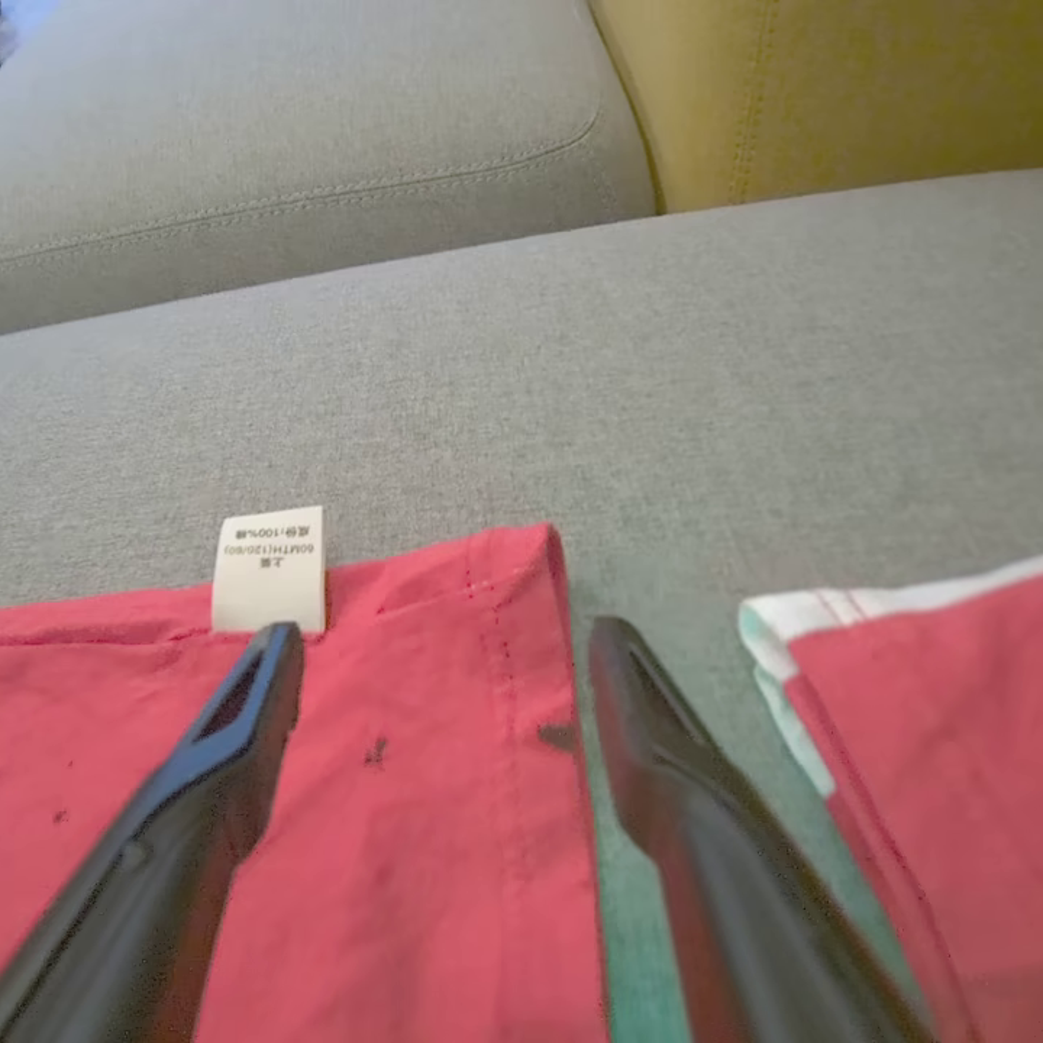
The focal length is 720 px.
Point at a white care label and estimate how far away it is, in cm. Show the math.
Location: (268, 570)
Edges: (215, 570), (325, 570)
Span in the image = 325 - 215 = 110 px
Real span ≈ 2.7 cm
Depth = focal length · real span / span in the image = 720 · 2.7 / 110 = 17.7 cm
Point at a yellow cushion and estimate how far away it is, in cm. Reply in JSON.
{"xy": [952, 73], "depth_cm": 32.1}
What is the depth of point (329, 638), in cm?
16.7
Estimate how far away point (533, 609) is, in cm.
14.8
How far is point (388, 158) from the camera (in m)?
0.413
